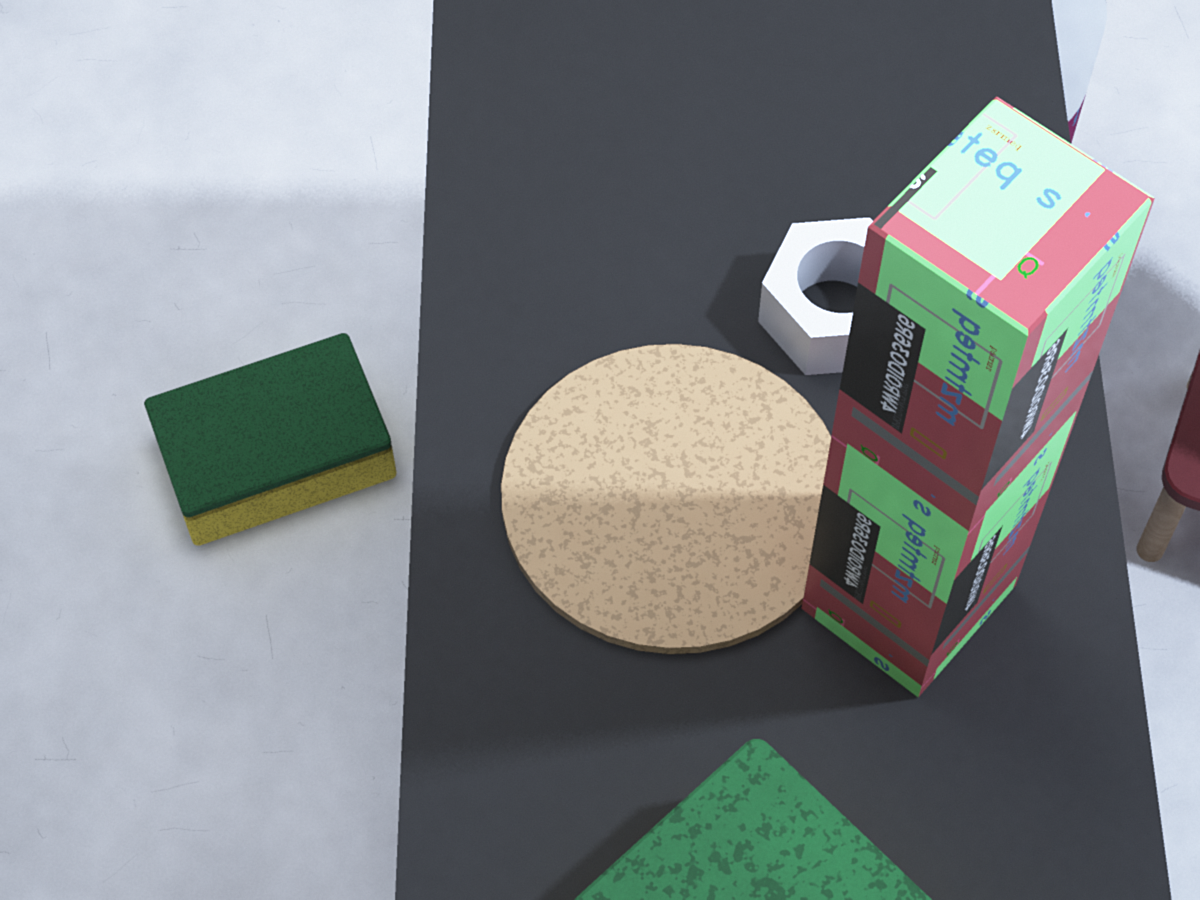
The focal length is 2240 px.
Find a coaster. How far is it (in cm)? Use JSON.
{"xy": [667, 498], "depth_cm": 61.2}
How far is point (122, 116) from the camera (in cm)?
102.5
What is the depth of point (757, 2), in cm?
70.4
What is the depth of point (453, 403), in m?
0.63
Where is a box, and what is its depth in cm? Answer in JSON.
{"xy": [963, 385], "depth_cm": 46.2}
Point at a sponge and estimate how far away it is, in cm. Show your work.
Pixel: (271, 438)
Endpoints: (168, 473), (375, 401)
Apparent size = √((375 - 168)² + (473 - 401)²) = 219 px
True size ≈ 8.8 cm
Depth = focal length × true size / apparent size = 2240 × 8.8 / 219 = 90.0 cm
